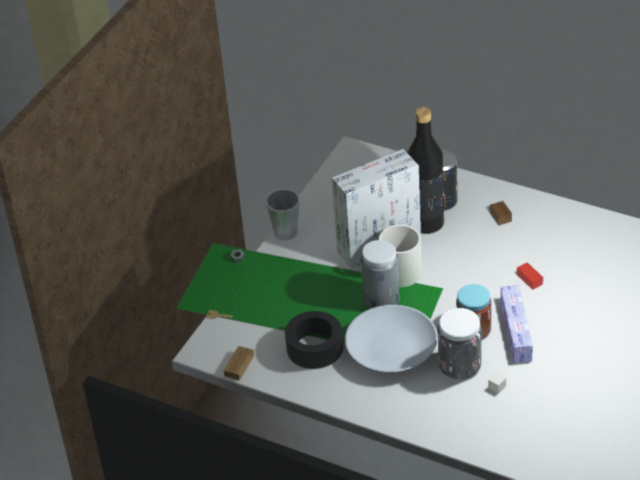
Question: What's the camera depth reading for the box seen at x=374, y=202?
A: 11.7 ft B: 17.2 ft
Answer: A

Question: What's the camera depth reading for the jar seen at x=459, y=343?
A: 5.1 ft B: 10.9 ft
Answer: B

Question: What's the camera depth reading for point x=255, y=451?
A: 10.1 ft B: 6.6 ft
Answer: A

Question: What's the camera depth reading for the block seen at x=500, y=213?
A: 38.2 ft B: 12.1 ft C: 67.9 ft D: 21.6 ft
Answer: B

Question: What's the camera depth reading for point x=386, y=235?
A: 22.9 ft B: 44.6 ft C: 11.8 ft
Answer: C

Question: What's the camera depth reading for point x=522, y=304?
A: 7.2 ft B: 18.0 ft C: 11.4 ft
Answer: C

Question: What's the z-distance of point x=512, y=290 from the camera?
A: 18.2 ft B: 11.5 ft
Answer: B

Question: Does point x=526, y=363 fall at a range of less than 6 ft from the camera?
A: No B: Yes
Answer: A

